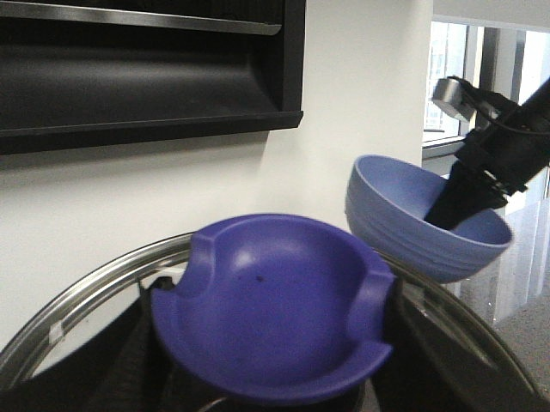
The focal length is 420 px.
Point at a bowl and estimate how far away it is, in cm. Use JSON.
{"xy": [403, 218], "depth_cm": 32.1}
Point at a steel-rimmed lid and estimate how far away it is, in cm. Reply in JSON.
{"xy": [76, 296], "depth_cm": 15.5}
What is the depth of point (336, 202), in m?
0.729
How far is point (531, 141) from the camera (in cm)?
36.4
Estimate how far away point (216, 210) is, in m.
0.591
